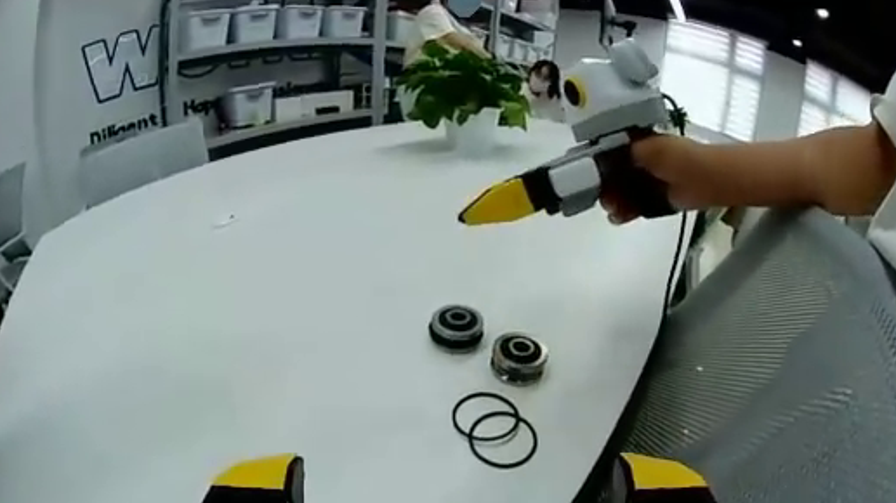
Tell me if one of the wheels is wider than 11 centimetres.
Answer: no
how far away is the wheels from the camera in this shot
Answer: 28.6 centimetres
